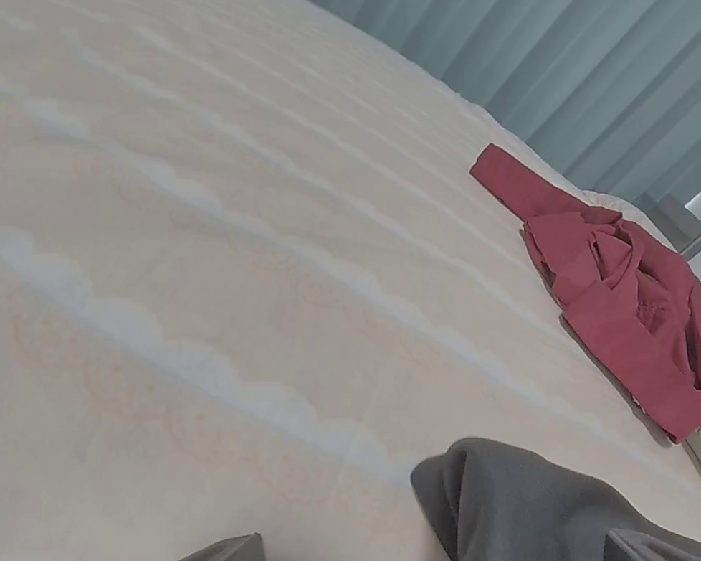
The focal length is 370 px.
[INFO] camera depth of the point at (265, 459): 10.3 centimeters
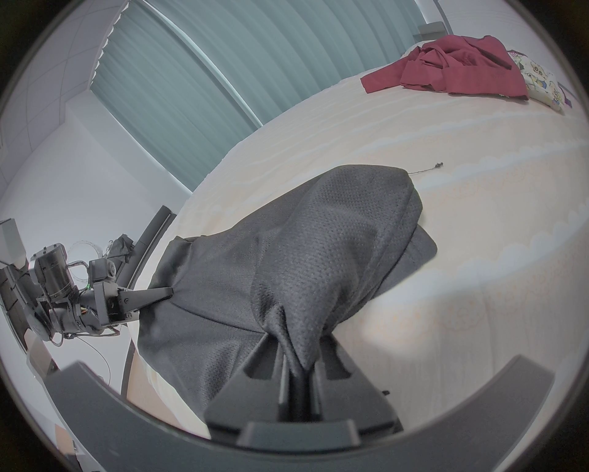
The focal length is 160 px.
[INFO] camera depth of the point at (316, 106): 48.9 centimeters
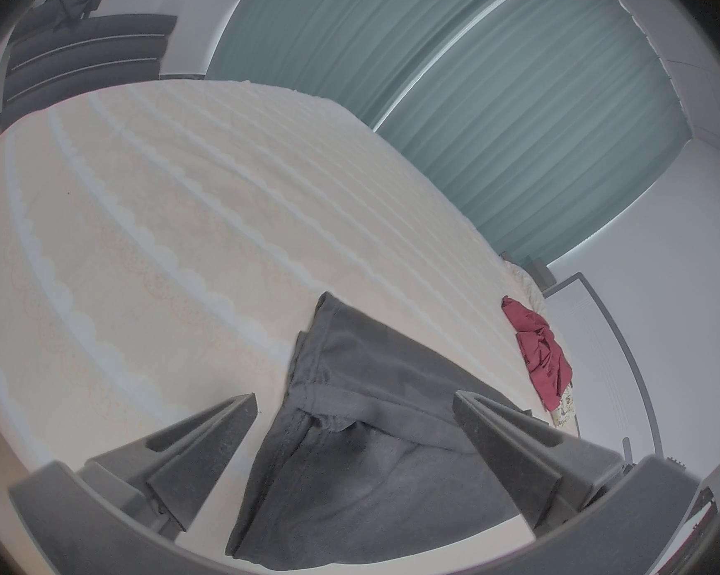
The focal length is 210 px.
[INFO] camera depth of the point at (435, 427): 17.7 centimeters
